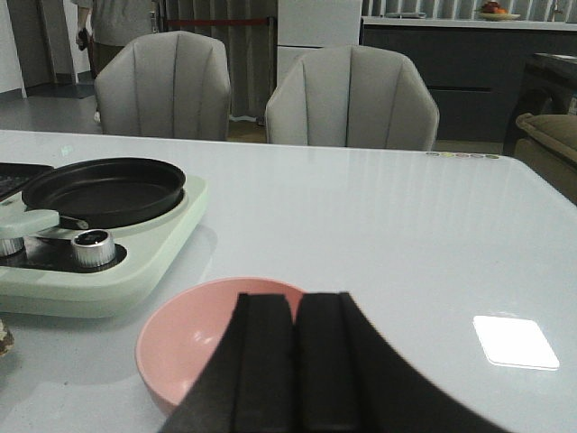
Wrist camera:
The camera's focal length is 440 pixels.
lens-to-point at [64, 382] distance: 33.8 cm
lens-to-point at [542, 273] distance: 49.2 cm
lens-to-point at [185, 59] distance: 160.6 cm
lens-to-point at [347, 336] distance: 9.3 cm
lens-to-point at [24, 260] distance: 37.9 cm
lens-to-point at [100, 260] distance: 37.4 cm
the point at [36, 153] depth estimate: 82.4 cm
3D dist the point at [100, 260] to the point at [36, 153]: 56.0 cm
